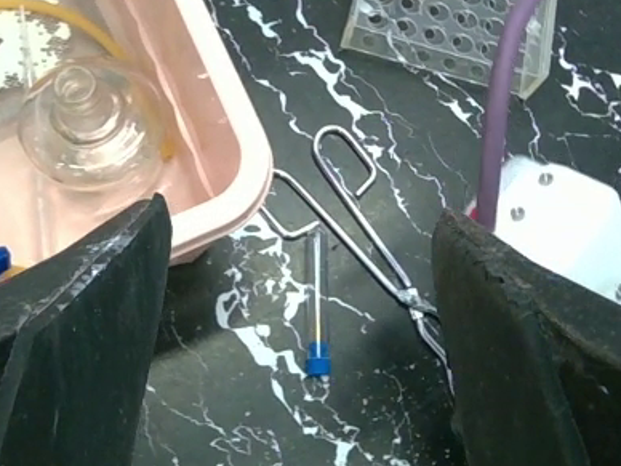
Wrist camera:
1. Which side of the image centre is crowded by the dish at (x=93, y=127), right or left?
Left.
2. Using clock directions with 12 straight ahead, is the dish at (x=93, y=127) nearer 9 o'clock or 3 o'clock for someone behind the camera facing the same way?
9 o'clock.
